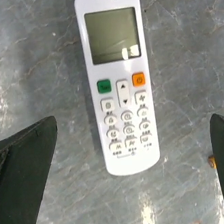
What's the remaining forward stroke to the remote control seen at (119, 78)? The forward distance from the fingertips along the tool axis to the remote control seen at (119, 78) is 2 inches.
